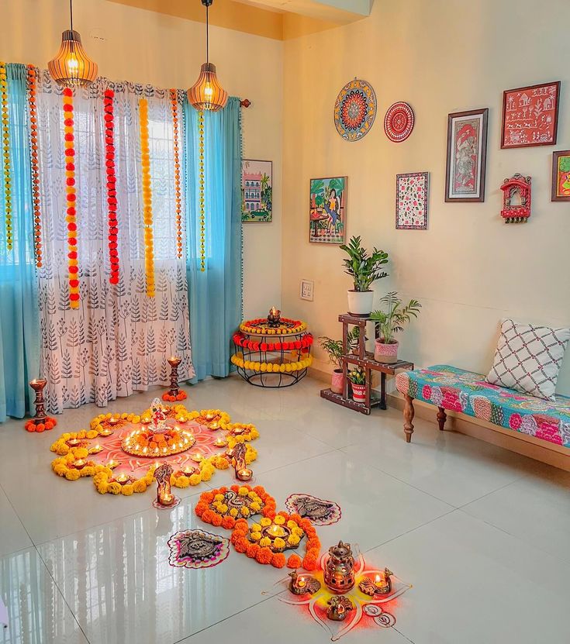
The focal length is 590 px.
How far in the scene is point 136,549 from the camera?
2.73m

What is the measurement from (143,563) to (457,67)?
3.63 metres

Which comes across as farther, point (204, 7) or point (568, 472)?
point (204, 7)

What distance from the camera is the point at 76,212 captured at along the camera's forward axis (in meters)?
4.43

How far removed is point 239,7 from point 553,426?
14.1ft

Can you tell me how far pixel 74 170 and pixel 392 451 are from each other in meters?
3.08

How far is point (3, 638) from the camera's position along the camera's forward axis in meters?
2.11

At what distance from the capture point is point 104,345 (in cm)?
469

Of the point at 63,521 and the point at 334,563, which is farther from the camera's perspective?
the point at 63,521

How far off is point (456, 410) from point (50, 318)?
2991 mm

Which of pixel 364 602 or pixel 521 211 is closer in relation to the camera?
pixel 364 602

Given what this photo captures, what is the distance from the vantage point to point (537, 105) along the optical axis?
11.7 feet

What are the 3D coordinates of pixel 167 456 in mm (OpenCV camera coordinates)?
(-742, 850, 3707)

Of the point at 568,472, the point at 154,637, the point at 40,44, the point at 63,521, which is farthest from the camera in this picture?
the point at 40,44

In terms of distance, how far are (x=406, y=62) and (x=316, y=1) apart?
31.7 inches

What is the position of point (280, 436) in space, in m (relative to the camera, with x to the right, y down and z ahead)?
(-0.03, 0.80, 4.09)

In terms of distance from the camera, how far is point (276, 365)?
5.17 meters

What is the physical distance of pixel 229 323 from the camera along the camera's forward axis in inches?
214

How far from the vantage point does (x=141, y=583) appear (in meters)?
2.49

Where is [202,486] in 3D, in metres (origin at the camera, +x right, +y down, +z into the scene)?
(-0.47, 0.94, 3.35)

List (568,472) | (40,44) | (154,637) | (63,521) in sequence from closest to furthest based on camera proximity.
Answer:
(154,637) < (63,521) < (568,472) < (40,44)

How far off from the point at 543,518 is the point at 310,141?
12.1 feet

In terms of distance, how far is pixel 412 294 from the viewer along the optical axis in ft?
14.7
